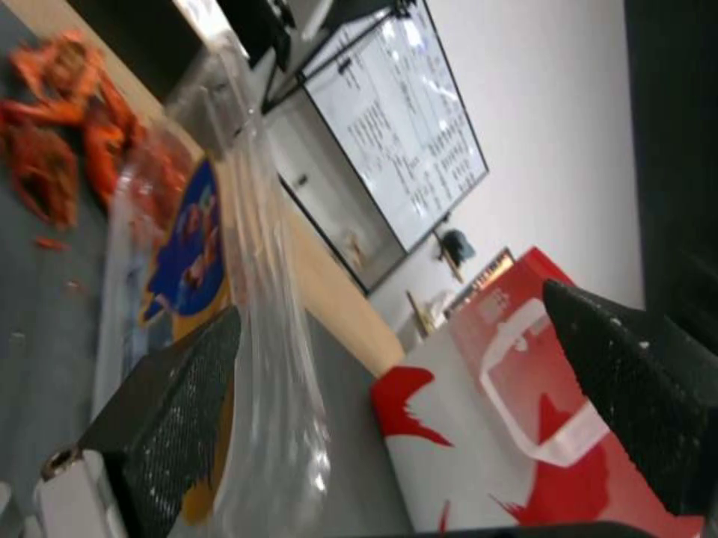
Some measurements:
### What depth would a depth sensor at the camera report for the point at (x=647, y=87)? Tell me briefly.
About 10.1 ft.

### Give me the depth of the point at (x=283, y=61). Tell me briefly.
About 4.9 ft from the camera.

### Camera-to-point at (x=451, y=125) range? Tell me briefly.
Looks like 9.4 ft.

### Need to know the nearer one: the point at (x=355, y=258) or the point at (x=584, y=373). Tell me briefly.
It looks like the point at (x=584, y=373) is nearer.

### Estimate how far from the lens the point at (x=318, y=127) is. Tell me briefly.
Close to 9.6 ft.

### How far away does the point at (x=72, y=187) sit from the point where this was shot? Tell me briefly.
Somewhere near 0.7 ft.

